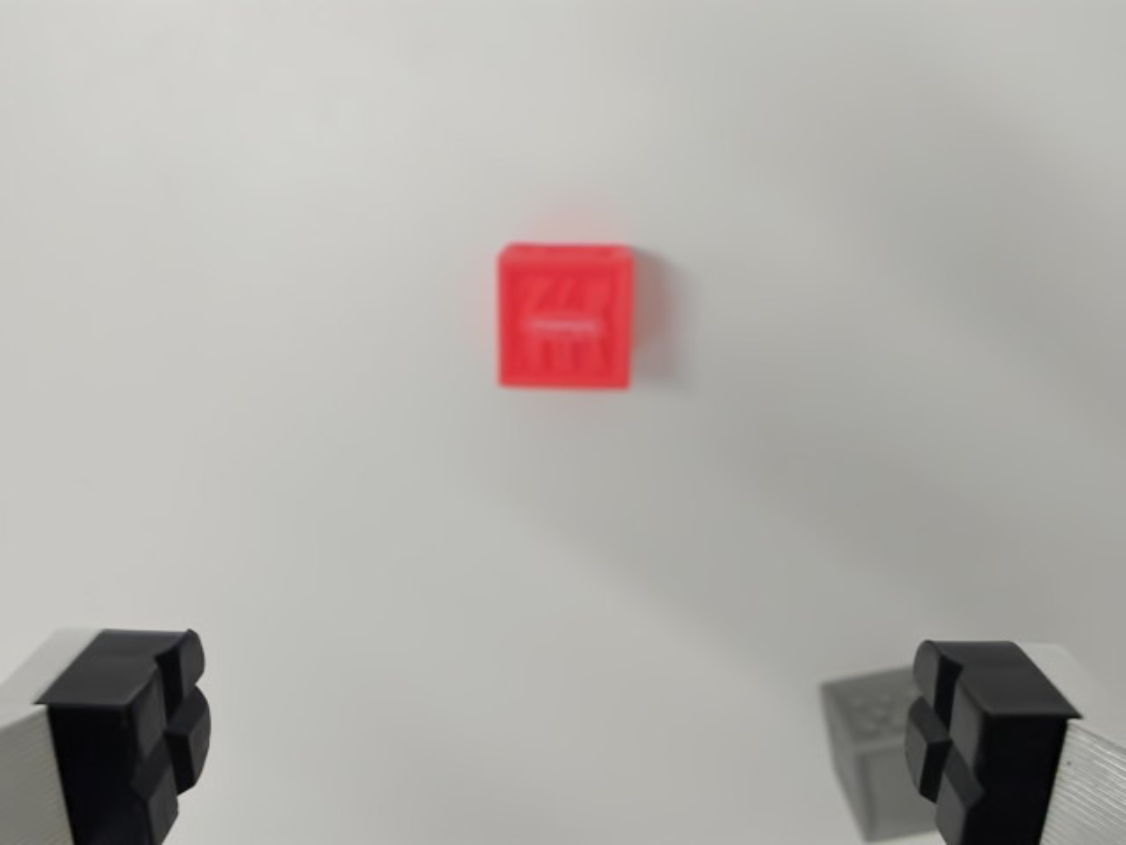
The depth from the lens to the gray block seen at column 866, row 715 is 43.0 centimeters.
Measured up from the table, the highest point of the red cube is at 5.4 centimeters.
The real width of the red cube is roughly 5.2 centimeters.
